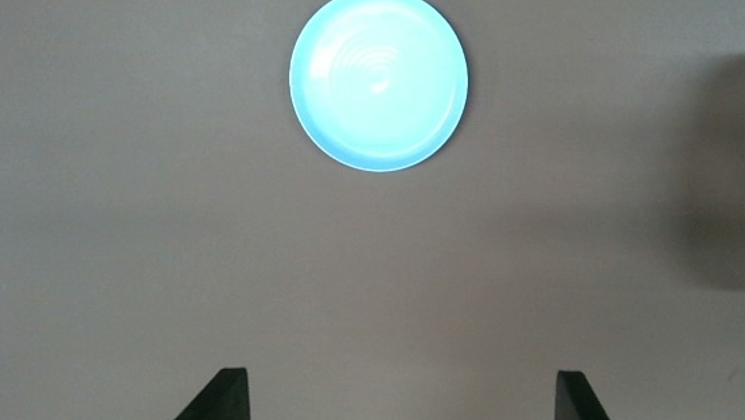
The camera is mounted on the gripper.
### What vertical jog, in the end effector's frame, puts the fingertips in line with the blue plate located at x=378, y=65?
up by 17.1cm

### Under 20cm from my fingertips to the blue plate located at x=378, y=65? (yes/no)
no

